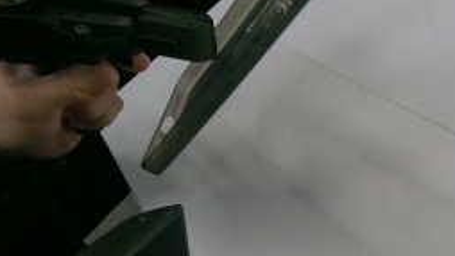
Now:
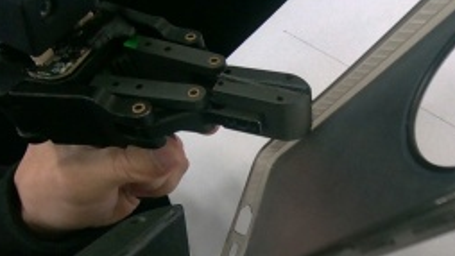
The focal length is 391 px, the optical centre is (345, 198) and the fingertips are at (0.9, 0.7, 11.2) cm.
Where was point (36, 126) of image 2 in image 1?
out of view
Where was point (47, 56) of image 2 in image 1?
out of view
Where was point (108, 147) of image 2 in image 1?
[53, 73]
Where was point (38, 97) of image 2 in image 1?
out of view
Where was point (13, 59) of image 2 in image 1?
out of view
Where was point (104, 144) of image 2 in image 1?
[50, 69]
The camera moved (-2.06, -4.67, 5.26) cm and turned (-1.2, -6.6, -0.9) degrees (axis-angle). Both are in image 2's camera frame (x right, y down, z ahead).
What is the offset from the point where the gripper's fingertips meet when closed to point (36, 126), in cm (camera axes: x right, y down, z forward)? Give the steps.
Same point in image 1: out of view, so can't triangulate
Depth ≈ 16.7 cm
Right of the camera = (x - centre x) * depth / focal length = (36 - 345) * 16.7 / 391 = -13.2 cm
Down from the camera = (y - centre y) * depth / focal length = (126 - 198) * 16.7 / 391 = -3.1 cm
From the fingertips = (right, down, depth) - fingertips = (-13.2, -3.1, 16.7) - (0.9, 0.7, 11.2) = (-14.1, -3.8, 5.5) cm
Would closing now pinch that exact spot? no
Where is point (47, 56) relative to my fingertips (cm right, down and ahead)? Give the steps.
Same point in image 1: out of view, so can't triangulate
Depth ≈ 16.2 cm
Right of the camera ≈ -12.5 cm
Down from the camera ≈ -6.0 cm
From the fingertips = (right, down, depth) - fingertips = (-12.5, -6.0, 16.2) - (0.9, 0.7, 11.2) = (-13.4, -6.7, 5.0) cm
Would closing now pinch that exact spot? no
